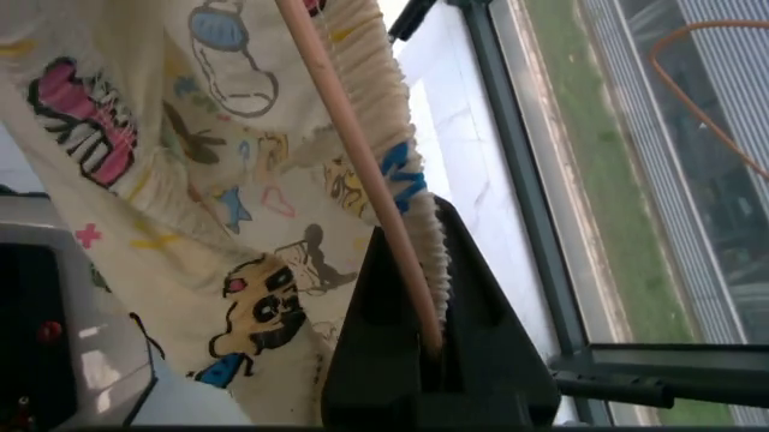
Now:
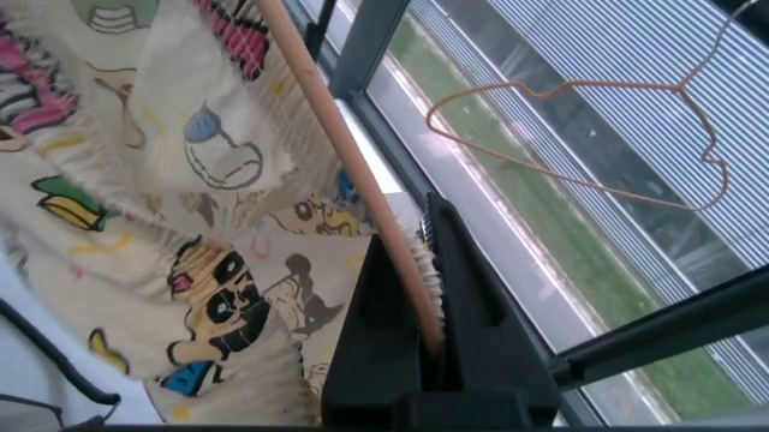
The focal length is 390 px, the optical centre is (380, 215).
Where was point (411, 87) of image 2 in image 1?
[521, 14]
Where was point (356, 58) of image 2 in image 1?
out of view
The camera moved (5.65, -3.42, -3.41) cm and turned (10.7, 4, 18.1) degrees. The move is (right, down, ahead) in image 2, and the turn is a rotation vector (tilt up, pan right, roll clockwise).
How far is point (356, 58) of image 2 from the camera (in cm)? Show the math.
Match in image 1: out of view, so can't triangulate
Depth: about 146.9 cm
